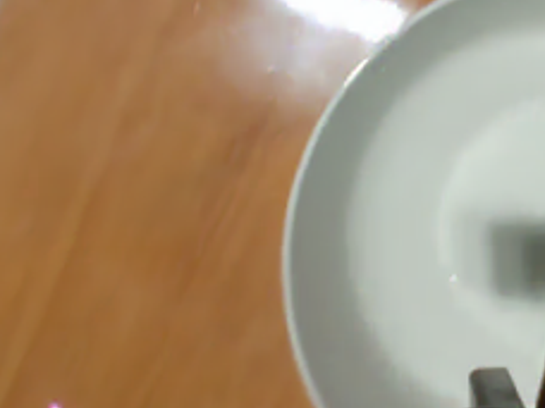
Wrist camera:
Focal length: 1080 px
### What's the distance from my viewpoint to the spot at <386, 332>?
About 386 mm from the camera.

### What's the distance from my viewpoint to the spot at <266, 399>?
About 425 mm from the camera.

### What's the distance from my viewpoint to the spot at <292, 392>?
About 423 mm from the camera.

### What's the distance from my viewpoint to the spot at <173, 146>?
About 417 mm from the camera.

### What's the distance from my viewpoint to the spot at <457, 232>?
About 392 mm from the camera.

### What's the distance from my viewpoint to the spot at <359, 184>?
About 370 mm from the camera.

